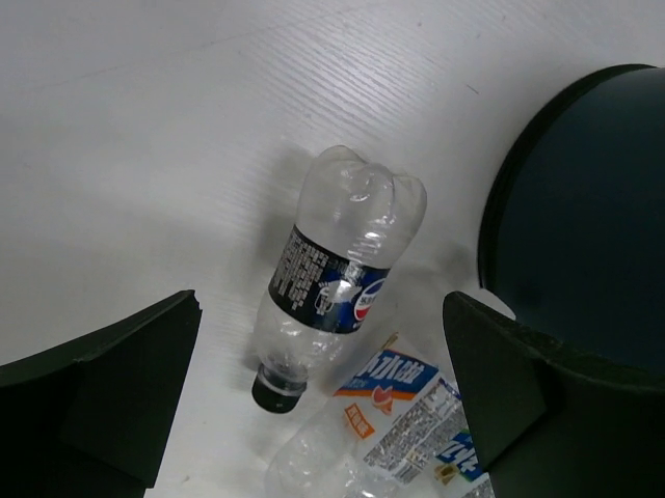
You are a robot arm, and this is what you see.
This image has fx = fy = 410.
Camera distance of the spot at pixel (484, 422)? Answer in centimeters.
~11.0 centimeters
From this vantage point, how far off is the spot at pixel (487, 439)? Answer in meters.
~0.108 meters
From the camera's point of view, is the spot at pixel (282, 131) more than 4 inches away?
yes
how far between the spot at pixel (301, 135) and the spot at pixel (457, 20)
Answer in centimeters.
~11.3 centimeters
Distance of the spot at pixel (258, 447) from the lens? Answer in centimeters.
~28.2 centimeters
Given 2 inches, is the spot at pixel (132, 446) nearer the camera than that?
no
